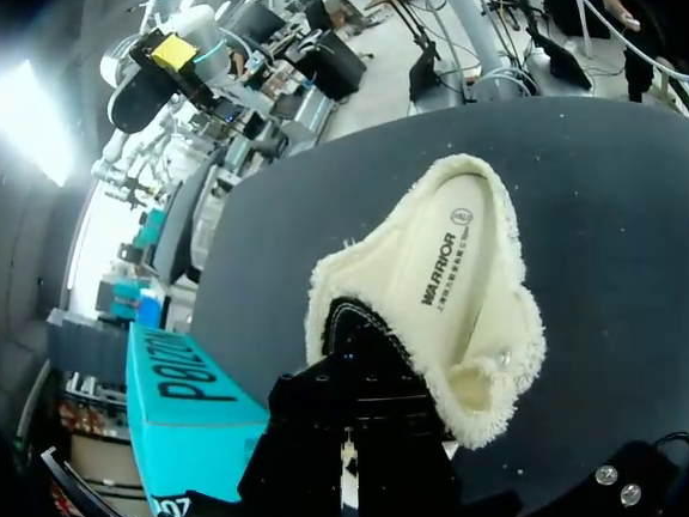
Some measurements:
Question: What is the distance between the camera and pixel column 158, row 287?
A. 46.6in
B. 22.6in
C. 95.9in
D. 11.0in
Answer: A

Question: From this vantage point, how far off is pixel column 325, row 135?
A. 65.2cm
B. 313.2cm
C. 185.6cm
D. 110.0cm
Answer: C

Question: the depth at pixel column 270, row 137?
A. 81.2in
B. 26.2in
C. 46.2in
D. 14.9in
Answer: A

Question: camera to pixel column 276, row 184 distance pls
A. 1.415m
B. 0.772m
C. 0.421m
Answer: C

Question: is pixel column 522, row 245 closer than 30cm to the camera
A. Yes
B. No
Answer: A

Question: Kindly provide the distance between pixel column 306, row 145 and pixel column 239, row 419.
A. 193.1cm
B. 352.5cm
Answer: A

